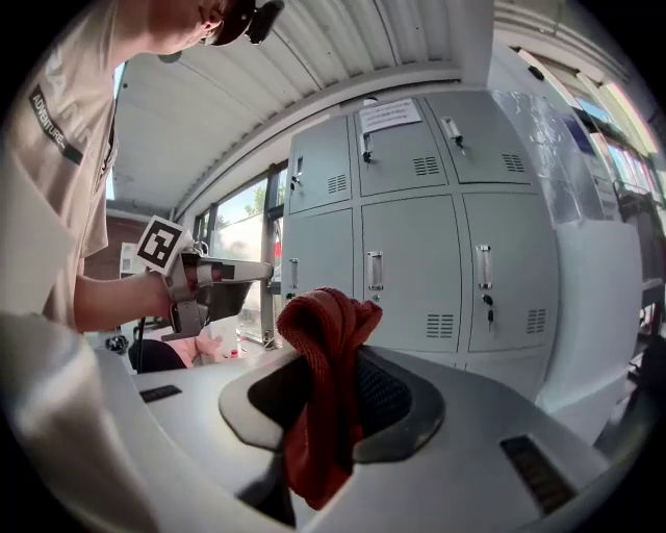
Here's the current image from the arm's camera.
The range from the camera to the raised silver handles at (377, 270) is forty-three centimetres.
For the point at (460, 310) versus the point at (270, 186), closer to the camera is the point at (460, 310).
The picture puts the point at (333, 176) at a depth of fifty-two centimetres.
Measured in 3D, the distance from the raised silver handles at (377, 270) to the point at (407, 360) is thirty-seven centimetres.
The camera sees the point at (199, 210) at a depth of two hundred seventy-five centimetres.
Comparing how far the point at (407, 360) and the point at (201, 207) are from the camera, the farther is the point at (201, 207).
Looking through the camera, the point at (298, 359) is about eight centimetres away.
